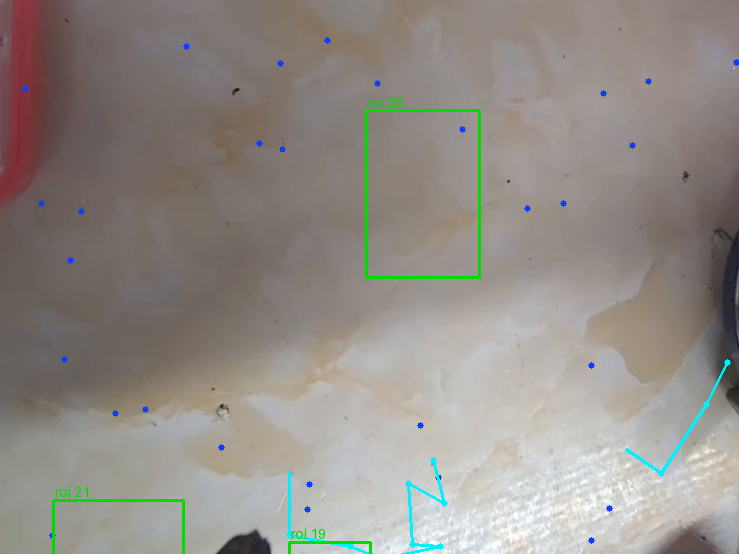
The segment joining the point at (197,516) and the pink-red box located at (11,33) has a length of 4.3 inches.
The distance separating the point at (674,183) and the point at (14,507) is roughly 7.1 inches.
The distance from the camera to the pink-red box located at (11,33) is 5.9 inches.
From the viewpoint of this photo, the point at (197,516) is 7.0 inches away.
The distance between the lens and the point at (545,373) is 7.2 inches.
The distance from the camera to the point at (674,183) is 7.2 inches.
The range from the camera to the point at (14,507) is 6.8 inches.
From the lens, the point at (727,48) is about 7.2 inches away.
